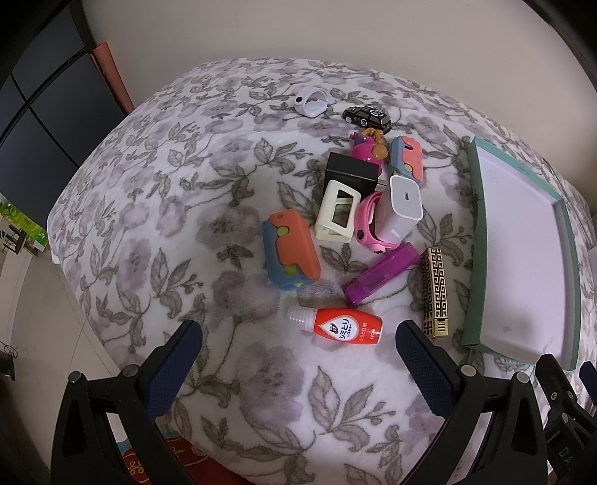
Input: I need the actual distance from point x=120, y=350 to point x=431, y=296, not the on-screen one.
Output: about 31.9 cm
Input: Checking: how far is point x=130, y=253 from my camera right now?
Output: about 23.0 cm
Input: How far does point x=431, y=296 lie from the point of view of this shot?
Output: about 16.8 cm
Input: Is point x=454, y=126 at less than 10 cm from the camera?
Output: no
